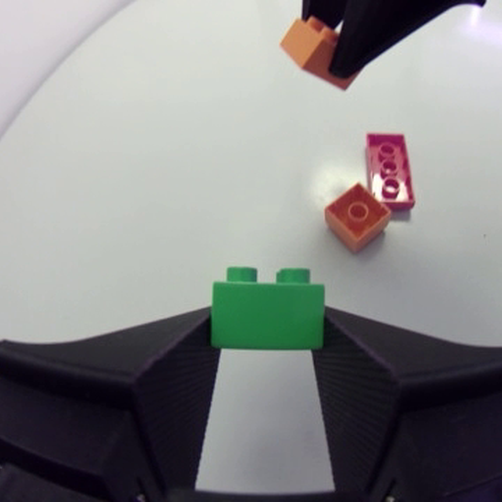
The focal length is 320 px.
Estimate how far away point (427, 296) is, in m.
0.182
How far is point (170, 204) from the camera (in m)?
0.255
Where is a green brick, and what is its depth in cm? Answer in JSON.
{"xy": [268, 310], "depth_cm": 9.8}
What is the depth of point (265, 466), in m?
0.154
